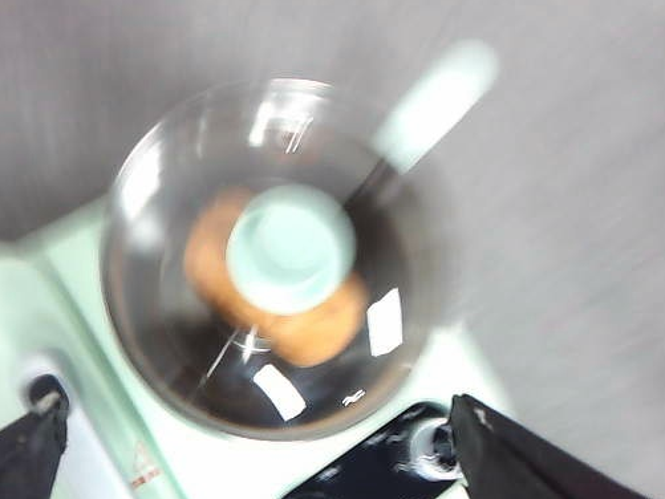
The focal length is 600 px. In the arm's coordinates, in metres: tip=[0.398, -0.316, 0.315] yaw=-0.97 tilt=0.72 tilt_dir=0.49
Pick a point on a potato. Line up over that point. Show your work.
Potato: pixel (336, 329)
Going straight down, the gripper lands at: (225, 466)
Offset right in the image ≈ 0.048 m
Offset up in the image ≈ 0.057 m
Image right, in the arm's axes = (cos(yaw), sin(yaw)) = (cos(-0.97), sin(-0.97)) = (0.565, -0.825)
Image up, in the arm's axes = (-sin(yaw), cos(yaw)) = (0.825, 0.565)
Move = offset right × image right + offset up × image up = 0.048 × (0.565, -0.825) + 0.057 × (0.825, 0.565) = (0.074, -0.007) m
Goal = tip + move = (0.398, -0.316) + (0.074, -0.007) = (0.472, -0.323) m
Length of the move = √(0.074² + (-0.007)²) = 0.074 m
Already lined up (within 0.02 m)? 0.074 ≥ 0.02, so no
